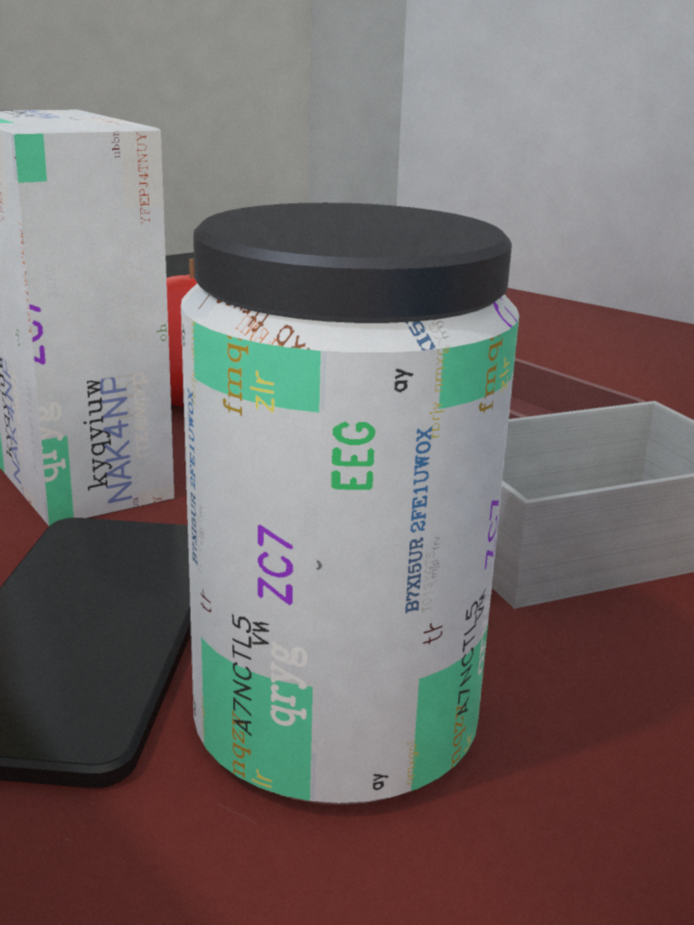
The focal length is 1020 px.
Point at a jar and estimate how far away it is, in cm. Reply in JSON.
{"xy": [343, 490], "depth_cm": 24.1}
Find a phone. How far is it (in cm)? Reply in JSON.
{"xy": [89, 649], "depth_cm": 33.7}
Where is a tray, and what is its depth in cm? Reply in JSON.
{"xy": [596, 520], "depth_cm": 38.6}
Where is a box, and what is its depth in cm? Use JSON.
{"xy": [83, 313], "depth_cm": 41.0}
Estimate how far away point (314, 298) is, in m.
0.228
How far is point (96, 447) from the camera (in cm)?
43.4
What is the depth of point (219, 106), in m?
3.923
